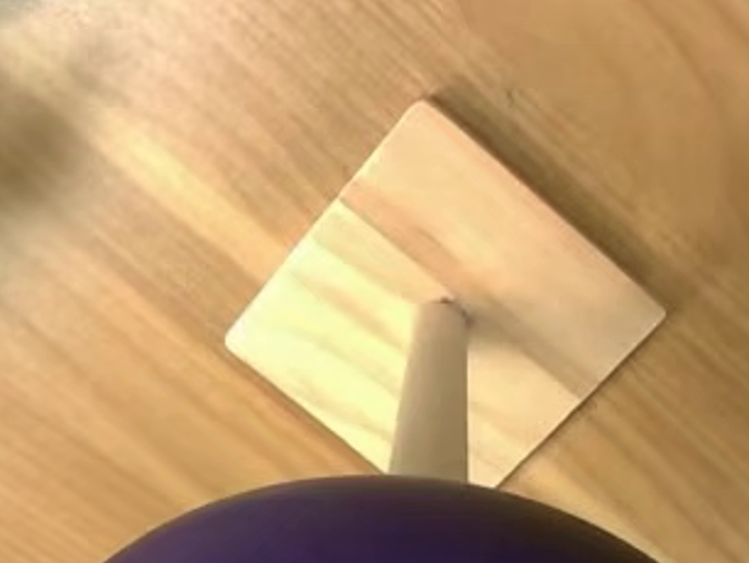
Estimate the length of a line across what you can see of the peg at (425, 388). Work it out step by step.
Real span ~ 1.3 cm
Edges: (402, 388), (466, 390)
Span in pixels = sqrt((466 - 402)**2 + (390 - 388)**2) = 64 px
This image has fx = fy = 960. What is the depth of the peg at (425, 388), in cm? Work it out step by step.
Distance from the camera = focal length * real span / span in pixels = 960 * 1.3 / 64 = 19.5 cm
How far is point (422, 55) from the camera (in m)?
0.245
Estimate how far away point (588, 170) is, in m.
0.252
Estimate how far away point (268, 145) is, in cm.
25.6
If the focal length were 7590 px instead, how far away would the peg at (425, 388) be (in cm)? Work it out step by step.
Distance from the camera = focal length * real span / span in pixels = 7590 * 1.3 / 64 = 154.2 cm
